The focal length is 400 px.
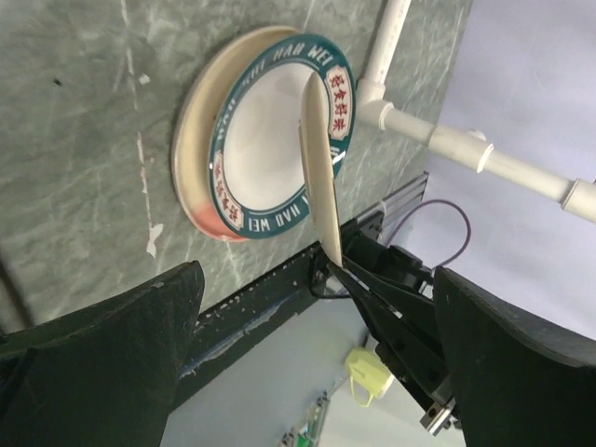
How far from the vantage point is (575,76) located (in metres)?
0.593

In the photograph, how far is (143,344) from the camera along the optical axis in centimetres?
10.6

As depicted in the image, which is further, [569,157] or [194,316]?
[569,157]

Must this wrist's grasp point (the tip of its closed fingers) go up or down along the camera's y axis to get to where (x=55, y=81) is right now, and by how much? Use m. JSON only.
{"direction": "up", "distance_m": 0.101}

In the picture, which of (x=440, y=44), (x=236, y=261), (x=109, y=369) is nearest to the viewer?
(x=109, y=369)

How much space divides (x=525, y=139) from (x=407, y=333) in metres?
0.574

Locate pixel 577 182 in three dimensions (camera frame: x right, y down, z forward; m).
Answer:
(0.266, -0.039, 0.357)

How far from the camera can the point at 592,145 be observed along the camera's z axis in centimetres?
61.0

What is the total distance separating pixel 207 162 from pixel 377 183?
1.268ft

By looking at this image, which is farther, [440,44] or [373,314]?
[440,44]

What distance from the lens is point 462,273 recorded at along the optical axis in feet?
2.845

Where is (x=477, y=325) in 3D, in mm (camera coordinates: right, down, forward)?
(46, 26, 98)

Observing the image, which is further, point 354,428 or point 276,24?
point 354,428

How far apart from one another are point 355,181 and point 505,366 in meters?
0.523

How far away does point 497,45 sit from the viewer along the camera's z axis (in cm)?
65.0

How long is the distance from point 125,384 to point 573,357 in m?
0.095

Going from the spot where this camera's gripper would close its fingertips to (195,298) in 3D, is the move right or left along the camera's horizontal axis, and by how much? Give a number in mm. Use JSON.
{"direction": "left", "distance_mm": 43}

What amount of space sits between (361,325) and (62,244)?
75.3 cm

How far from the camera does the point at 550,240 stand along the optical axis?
71.2cm

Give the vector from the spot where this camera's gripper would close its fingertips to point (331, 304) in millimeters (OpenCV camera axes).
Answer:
(54, 128, 580)

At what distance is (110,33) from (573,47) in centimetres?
65.0

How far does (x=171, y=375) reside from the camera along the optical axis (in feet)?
0.410

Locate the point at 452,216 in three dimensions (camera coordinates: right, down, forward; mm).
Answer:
(330, -15, 834)

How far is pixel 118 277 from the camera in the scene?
0.343 meters

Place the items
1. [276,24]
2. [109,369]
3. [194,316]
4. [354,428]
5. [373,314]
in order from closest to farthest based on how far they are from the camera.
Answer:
[109,369] → [194,316] → [373,314] → [276,24] → [354,428]

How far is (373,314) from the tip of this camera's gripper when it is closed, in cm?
14.4

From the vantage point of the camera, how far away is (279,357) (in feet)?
2.159
